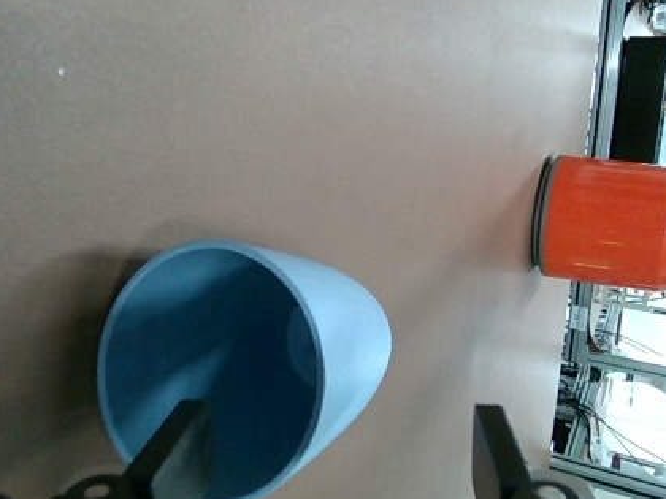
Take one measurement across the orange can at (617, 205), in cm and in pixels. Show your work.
Real span ≈ 16.9 cm
Edges: (607, 284), (624, 162)
Apparent span = √((624 − 607)² + (284 − 162)²) = 123 px
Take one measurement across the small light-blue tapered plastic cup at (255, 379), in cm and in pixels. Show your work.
Real span ≈ 8.0 cm
Edges: (117, 296), (341, 431)
Apparent span = √((341 − 117)² + (431 − 296)²) = 262 px
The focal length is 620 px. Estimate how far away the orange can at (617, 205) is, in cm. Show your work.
Distance from the camera = focal length × real span / apparent span = 620 × 16.9 / 123 = 85.2 cm
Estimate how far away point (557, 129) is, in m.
0.924
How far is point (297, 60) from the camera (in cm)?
27.1
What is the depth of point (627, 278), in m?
0.828
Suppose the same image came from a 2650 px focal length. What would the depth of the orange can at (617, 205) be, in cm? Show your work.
Distance from the camera = focal length × real span / apparent span = 2650 × 16.9 / 123 = 364.1 cm
